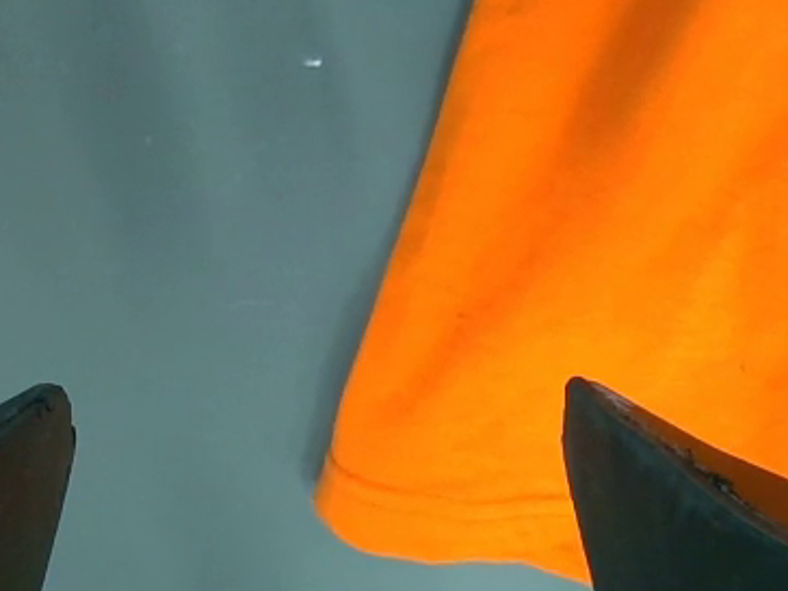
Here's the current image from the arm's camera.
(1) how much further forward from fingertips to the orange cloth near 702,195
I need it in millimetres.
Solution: 74 millimetres
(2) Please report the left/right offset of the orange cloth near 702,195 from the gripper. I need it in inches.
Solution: right 3.8 inches
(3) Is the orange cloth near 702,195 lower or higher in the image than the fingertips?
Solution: higher
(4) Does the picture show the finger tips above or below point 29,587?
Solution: above
